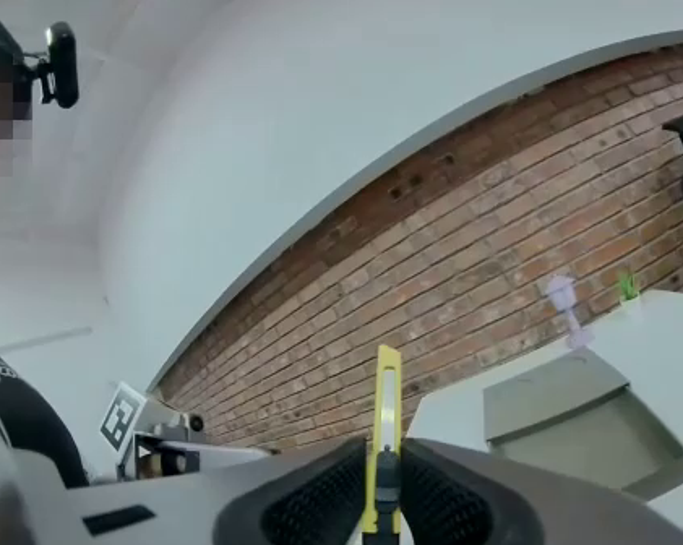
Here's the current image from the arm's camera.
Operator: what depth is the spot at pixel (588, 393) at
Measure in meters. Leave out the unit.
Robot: 0.214
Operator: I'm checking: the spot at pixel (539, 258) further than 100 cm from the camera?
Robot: Nope
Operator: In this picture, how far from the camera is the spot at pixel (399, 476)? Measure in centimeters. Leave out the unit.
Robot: 8.5
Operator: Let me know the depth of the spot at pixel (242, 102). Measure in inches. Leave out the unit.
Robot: 34.6
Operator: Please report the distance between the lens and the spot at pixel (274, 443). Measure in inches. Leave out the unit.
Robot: 40.7
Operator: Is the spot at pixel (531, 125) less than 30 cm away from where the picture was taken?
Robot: Nope
